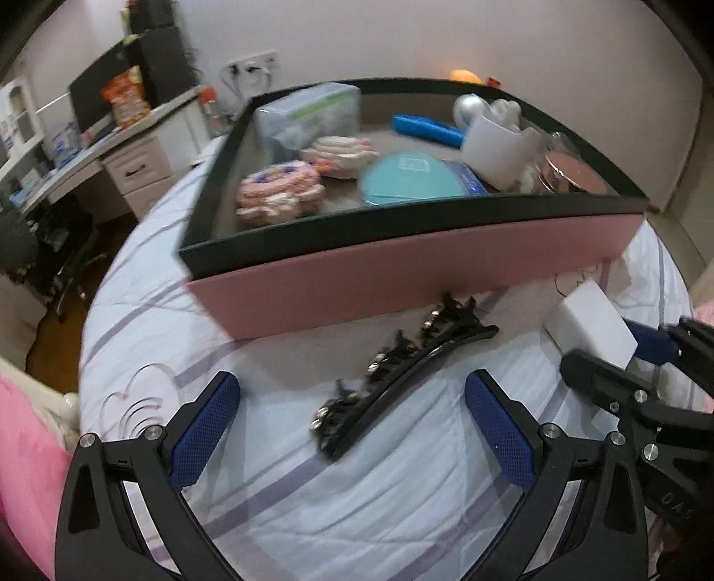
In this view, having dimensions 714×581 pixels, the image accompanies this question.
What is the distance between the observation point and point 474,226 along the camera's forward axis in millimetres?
92

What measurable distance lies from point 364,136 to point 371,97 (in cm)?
5.2

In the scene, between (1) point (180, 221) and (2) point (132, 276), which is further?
(1) point (180, 221)

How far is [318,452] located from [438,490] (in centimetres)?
4.7

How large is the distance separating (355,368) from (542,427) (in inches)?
3.00

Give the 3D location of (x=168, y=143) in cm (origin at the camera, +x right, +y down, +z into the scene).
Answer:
(-67.7, -56.0, 74.3)

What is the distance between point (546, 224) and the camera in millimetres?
95

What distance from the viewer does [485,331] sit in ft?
0.362

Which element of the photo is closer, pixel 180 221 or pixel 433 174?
pixel 433 174

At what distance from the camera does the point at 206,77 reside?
0.873 meters

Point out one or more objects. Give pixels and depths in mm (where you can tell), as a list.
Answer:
- black jewelled hair clip [401, 371]: 101 mm
- pink box [401, 272]: 104 mm
- desk [89, 151]

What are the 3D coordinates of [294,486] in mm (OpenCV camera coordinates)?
(-21, 71, 82)

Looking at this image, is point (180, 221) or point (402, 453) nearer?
point (402, 453)

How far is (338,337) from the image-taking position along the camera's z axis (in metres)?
0.120

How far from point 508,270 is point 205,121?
137.6 cm

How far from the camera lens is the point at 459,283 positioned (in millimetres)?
118

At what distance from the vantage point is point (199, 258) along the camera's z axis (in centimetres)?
8.2

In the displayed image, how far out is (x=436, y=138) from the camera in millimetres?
221
